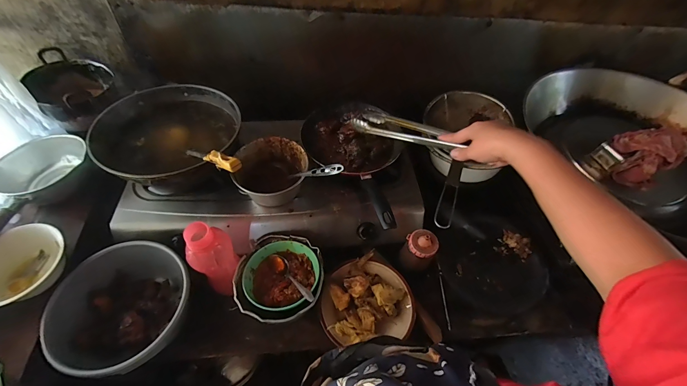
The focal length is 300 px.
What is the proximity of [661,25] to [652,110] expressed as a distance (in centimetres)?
23.0

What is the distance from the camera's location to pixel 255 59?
2.679 feet

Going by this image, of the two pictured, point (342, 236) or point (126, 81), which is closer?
point (342, 236)

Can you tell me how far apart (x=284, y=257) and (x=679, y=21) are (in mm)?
1214

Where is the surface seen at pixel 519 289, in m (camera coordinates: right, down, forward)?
(0.415, 0.226, 0.709)

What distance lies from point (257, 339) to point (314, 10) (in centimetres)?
77.5

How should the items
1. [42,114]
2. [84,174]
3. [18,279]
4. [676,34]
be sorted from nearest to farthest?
[18,279], [84,174], [42,114], [676,34]

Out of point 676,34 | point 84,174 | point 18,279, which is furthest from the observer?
point 676,34

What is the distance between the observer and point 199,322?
63.5 centimetres

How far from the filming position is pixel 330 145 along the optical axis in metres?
0.768

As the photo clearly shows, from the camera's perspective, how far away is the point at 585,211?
0.354m

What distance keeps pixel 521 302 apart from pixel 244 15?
962 mm

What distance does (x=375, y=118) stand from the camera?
0.720 meters

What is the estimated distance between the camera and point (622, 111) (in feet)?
2.940

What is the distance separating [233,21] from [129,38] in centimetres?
29.1

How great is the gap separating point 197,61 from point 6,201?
529 mm

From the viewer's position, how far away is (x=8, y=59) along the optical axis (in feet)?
2.752

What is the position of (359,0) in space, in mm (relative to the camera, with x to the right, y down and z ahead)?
(38, -472, 736)

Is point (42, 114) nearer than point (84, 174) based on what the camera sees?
No

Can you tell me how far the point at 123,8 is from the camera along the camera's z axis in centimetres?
74.7

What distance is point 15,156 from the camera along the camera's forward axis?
678 millimetres

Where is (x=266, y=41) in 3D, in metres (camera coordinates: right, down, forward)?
(-0.201, -0.395, 0.783)

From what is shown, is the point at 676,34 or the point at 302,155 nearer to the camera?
the point at 302,155
